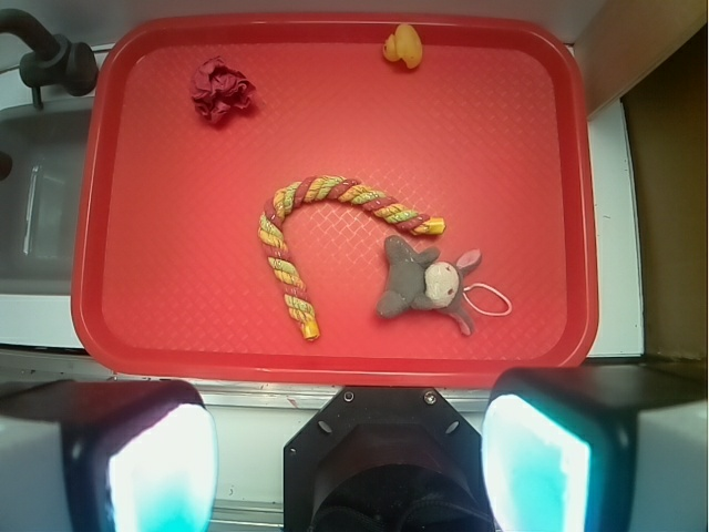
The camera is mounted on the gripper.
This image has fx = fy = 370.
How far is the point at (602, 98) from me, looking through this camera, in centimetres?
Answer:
28.3 cm
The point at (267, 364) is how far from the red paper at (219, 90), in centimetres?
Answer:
21.7 cm
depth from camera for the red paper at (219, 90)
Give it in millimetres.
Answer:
282 mm
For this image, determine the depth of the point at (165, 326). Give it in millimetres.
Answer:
292 mm
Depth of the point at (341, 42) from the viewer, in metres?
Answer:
0.312 m
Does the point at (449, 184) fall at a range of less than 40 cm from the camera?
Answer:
yes
